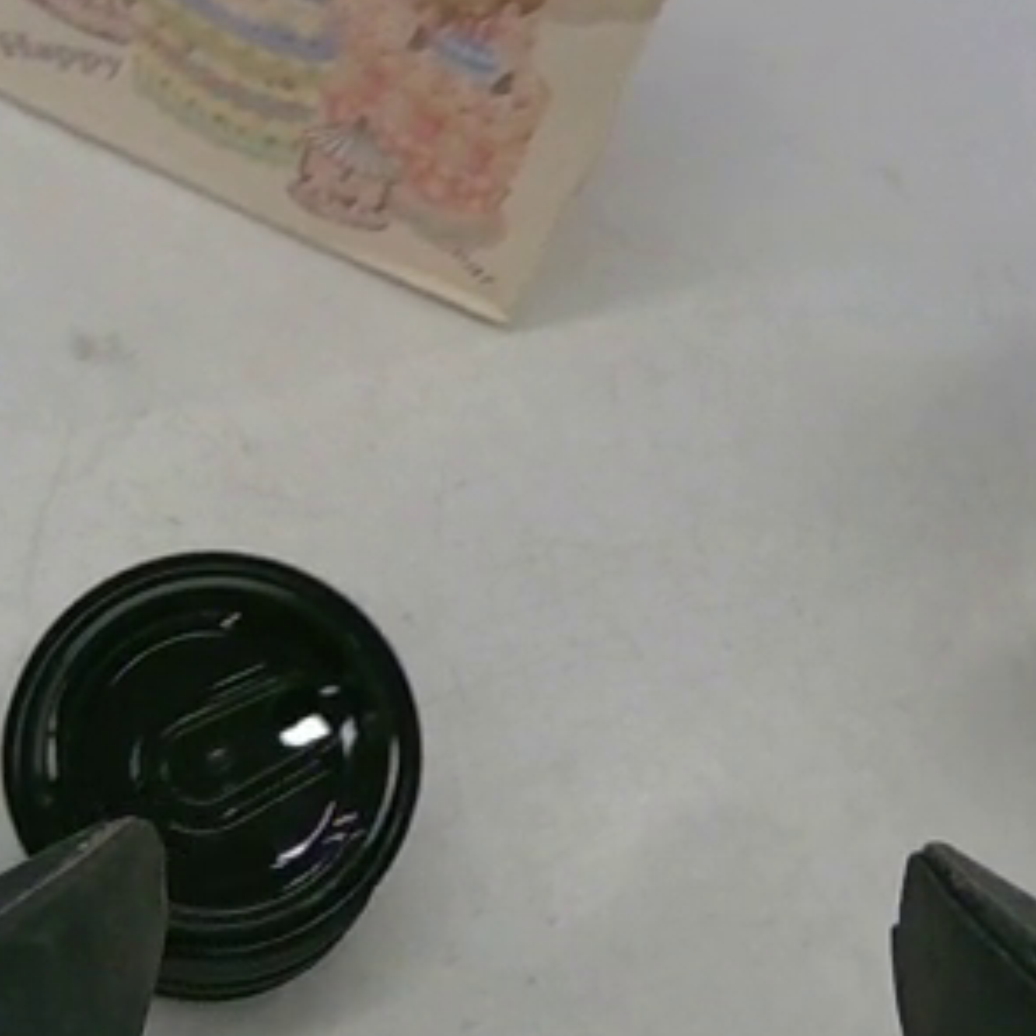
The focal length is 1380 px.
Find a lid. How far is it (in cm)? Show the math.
Pixel: (208, 698)
Opposite edges: (77, 604), (361, 909)
Size in pixels = √((361 - 77)² + (909 - 604)²) = 417 px
Physical size ≈ 9.1 cm
Depth = focal length · physical size / size in pixels = 1380 · 9.1 / 417 = 30.1 cm
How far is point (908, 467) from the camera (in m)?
0.561
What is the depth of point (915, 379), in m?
0.585
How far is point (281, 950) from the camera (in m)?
0.305
